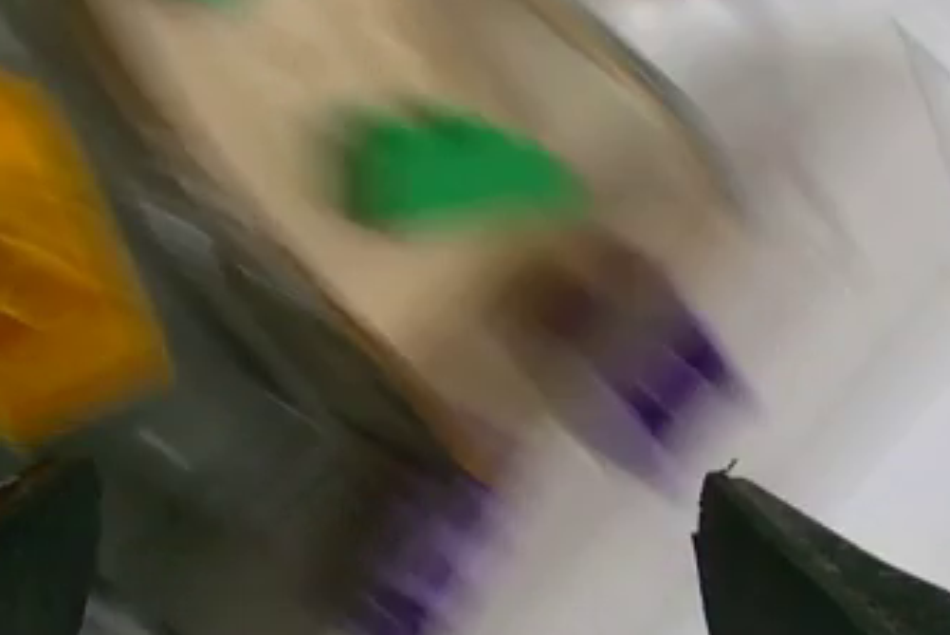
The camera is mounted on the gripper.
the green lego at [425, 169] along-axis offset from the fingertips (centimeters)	11
